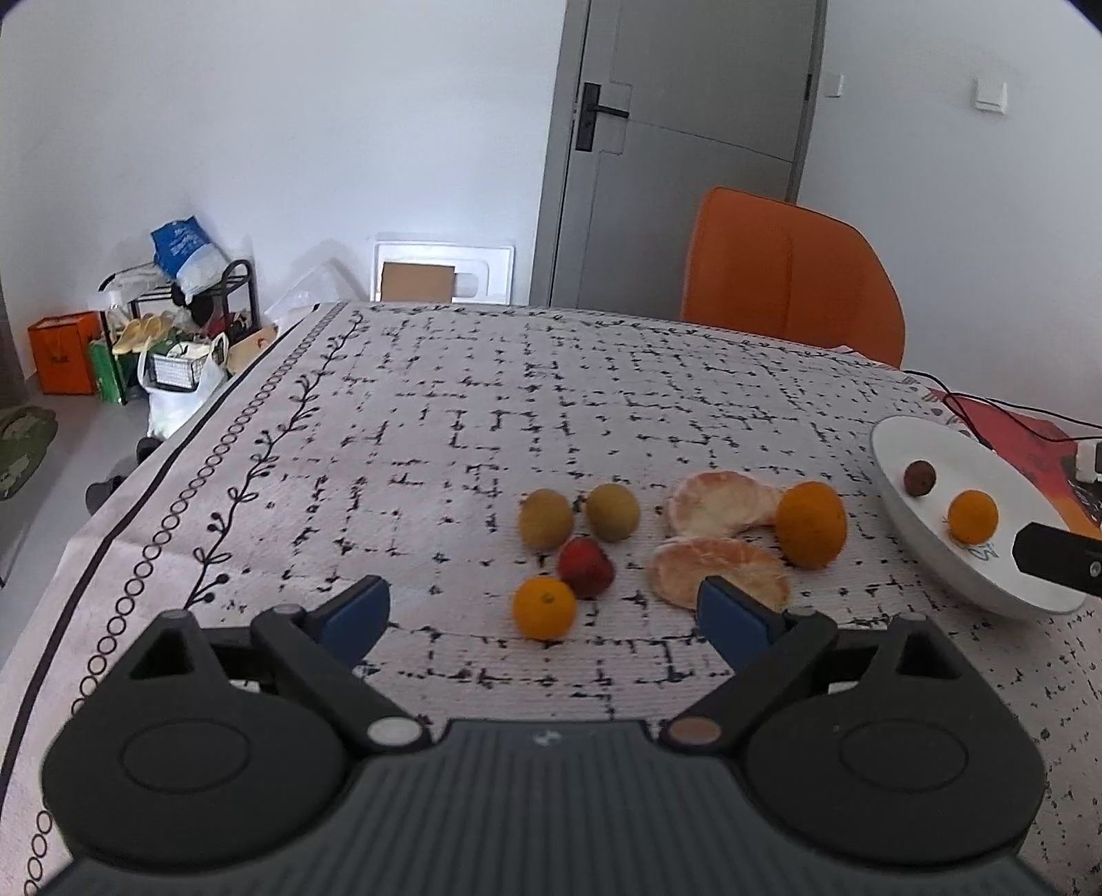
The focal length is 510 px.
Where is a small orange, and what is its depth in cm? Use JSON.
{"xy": [544, 606], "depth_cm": 18.2}
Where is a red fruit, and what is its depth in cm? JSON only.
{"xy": [585, 568], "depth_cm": 20.2}
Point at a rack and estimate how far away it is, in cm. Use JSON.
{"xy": [171, 309], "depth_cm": 136.4}
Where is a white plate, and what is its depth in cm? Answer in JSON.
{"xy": [917, 524], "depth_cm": 22.0}
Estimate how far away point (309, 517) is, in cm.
22.1
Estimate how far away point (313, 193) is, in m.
1.387
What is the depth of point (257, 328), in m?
1.591
